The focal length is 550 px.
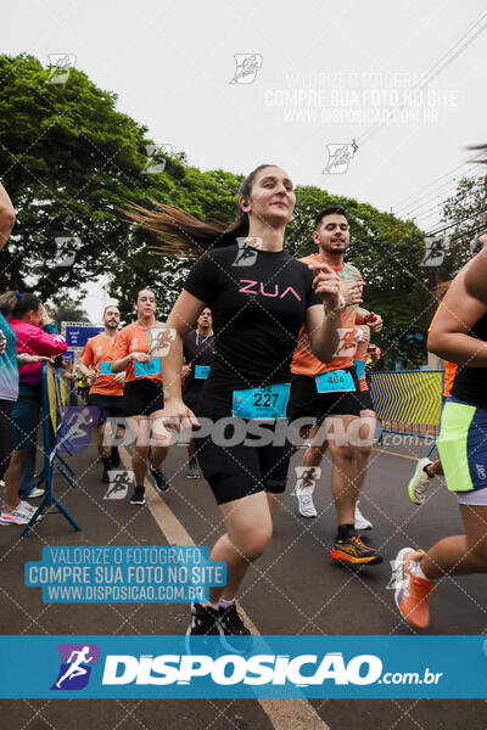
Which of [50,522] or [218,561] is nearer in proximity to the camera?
[218,561]

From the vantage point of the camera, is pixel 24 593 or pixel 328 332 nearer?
pixel 328 332

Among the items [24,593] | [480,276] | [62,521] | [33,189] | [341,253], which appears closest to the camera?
[480,276]

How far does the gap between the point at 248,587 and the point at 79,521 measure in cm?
199

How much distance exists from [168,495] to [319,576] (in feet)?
8.55

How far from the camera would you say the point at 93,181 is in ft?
61.8

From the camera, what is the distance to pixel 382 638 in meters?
2.48

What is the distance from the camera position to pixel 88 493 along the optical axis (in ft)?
19.1

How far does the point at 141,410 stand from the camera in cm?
557

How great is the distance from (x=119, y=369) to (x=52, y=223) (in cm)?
1445

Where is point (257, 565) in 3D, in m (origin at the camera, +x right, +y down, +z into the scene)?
(0.09, 1.28, 3.50)

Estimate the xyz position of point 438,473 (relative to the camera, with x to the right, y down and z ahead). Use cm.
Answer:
(137, 77, 387)

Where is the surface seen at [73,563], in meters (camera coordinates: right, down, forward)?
(-1.07, 1.25, 3.45)

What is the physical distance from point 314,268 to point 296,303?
0.19 m

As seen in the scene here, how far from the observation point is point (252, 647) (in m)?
2.31

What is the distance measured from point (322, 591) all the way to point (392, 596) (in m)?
0.38

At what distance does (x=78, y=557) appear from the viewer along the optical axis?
356 cm

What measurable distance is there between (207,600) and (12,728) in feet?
2.64

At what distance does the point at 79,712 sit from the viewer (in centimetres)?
197

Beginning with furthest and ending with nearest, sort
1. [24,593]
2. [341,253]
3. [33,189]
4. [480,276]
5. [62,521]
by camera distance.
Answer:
[33,189], [62,521], [341,253], [24,593], [480,276]

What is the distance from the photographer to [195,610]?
2.28 meters

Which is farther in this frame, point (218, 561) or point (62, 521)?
point (62, 521)

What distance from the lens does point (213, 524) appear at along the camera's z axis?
439cm
